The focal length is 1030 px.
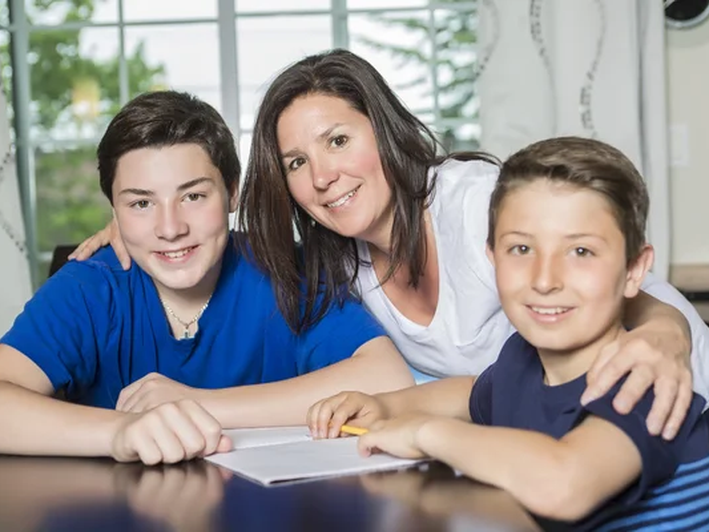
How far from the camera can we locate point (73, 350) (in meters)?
1.50

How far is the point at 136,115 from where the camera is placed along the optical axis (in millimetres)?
1564

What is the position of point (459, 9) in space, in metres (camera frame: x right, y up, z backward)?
(0.34, 0.82, -3.29)

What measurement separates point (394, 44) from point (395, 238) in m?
2.84

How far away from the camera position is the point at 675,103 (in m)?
3.05

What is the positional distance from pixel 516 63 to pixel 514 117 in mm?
157

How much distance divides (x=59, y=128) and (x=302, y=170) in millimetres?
5029

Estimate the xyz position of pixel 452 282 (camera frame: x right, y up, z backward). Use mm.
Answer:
(159, -27, -1658)

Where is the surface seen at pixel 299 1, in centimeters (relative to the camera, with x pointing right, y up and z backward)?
(-25, 122, -473)

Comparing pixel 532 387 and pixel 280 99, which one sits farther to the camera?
pixel 280 99

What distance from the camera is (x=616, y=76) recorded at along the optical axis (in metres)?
2.92

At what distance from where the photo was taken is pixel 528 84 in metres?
2.93

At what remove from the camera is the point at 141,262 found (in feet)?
5.25

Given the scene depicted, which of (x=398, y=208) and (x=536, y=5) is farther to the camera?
(x=536, y=5)

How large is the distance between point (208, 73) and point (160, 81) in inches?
40.6

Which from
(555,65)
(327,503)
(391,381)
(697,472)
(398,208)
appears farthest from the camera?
(555,65)

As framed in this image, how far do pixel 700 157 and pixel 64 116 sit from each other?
4527 mm

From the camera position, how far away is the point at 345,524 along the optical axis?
2.60 feet

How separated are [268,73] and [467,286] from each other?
2430 millimetres

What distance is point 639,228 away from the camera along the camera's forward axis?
1158 millimetres

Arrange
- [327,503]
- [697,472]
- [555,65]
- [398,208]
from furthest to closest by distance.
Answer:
[555,65], [398,208], [697,472], [327,503]

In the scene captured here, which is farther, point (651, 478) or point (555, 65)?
point (555, 65)

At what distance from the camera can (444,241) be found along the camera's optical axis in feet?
5.54
